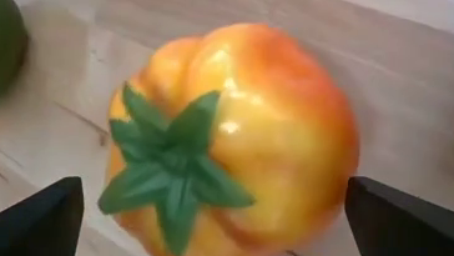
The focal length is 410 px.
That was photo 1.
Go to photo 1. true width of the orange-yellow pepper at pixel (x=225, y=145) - 74 mm
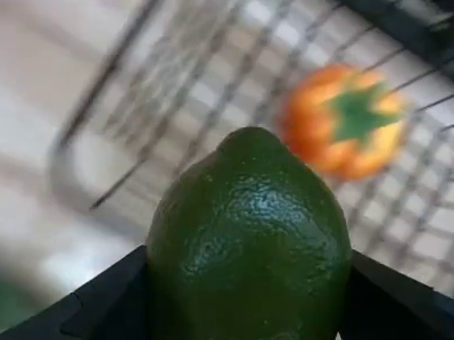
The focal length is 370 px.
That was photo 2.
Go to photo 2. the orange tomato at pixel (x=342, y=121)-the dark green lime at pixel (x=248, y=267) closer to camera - The dark green lime
